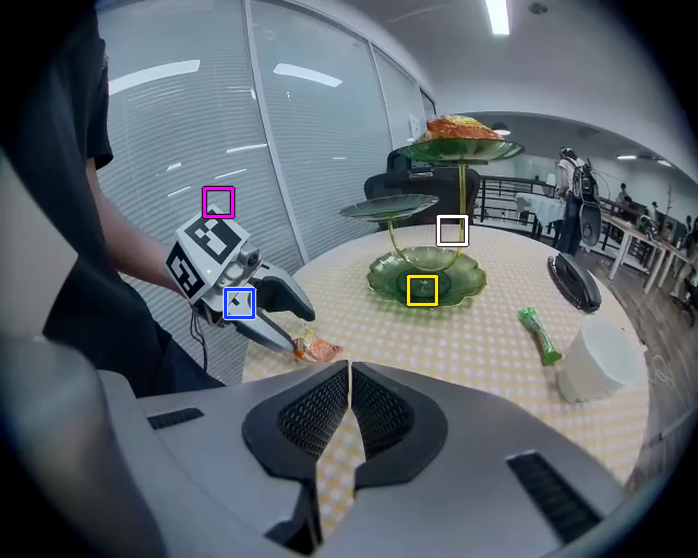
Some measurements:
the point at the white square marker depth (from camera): 644 millimetres
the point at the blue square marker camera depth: 172 millimetres
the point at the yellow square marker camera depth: 329 millimetres
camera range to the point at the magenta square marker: 493 millimetres
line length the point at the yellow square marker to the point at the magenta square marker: 747 millimetres
